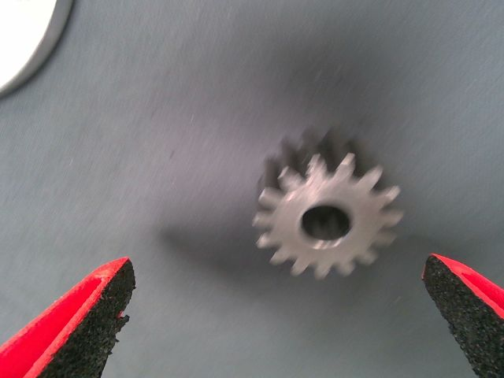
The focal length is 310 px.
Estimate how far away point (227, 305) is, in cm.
14.1
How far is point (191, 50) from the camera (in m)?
0.089
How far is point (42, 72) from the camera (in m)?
0.095
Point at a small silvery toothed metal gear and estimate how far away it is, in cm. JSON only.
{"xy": [324, 216], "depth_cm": 9.4}
